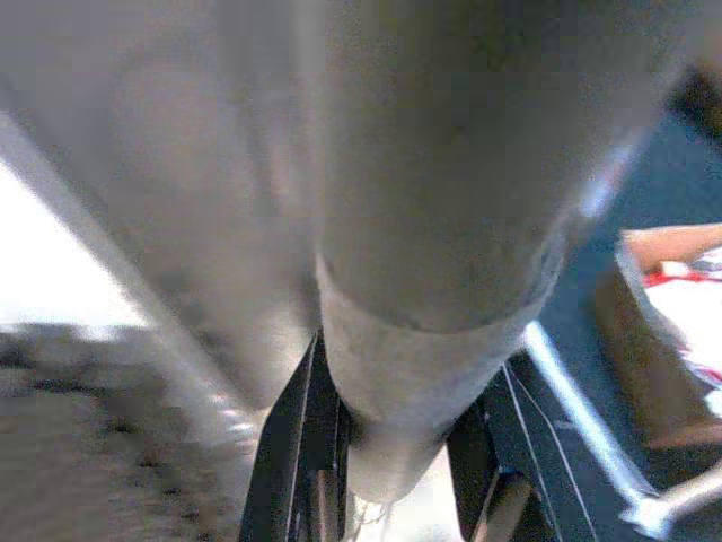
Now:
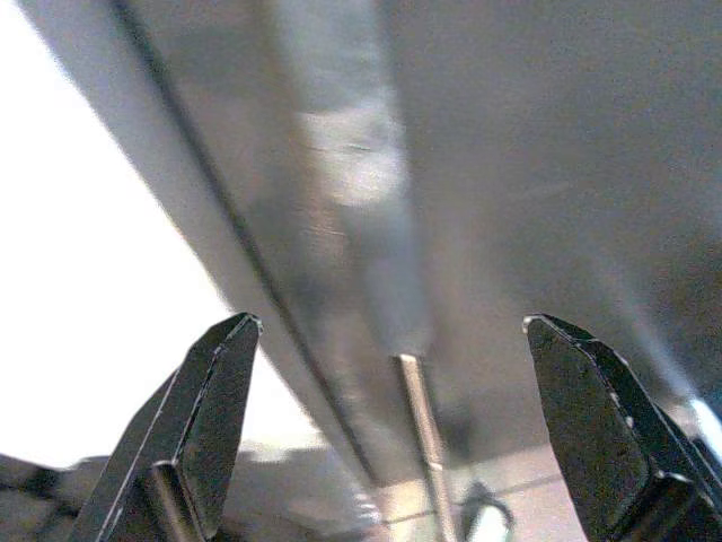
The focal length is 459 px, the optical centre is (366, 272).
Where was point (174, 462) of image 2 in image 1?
on the gripper
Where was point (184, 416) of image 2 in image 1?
on the gripper
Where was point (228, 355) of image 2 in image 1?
on the gripper
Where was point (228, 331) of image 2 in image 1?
on the gripper
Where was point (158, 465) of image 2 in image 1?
on the gripper
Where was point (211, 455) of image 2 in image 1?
on the gripper
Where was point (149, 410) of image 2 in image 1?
on the gripper
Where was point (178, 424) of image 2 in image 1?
on the gripper
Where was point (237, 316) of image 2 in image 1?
on the gripper
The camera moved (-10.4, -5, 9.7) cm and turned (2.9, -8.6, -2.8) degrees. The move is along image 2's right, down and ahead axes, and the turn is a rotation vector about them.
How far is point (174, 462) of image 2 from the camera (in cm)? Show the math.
In image 1: it moves with the camera, so can't triangulate
Depth ≈ 6.7 cm
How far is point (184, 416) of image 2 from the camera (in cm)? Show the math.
In image 1: it moves with the camera, so can't triangulate
Depth ≈ 7.3 cm
